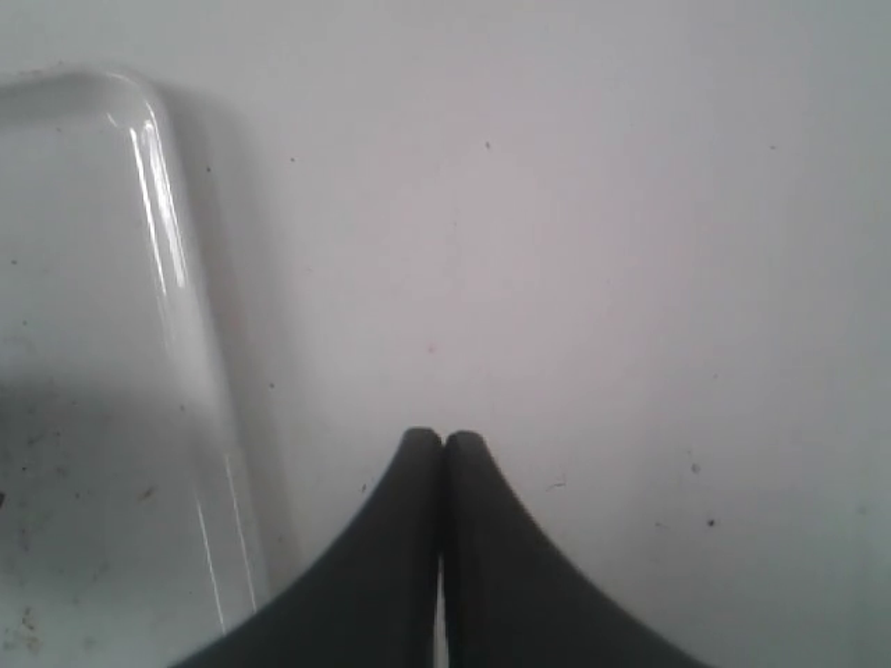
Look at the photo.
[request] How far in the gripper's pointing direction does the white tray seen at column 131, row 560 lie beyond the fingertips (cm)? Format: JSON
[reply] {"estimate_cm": 8.1}
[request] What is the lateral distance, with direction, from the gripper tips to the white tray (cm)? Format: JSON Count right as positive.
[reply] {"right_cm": -10.0}
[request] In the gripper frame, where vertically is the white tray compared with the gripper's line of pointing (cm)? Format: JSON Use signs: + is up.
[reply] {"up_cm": -8.4}
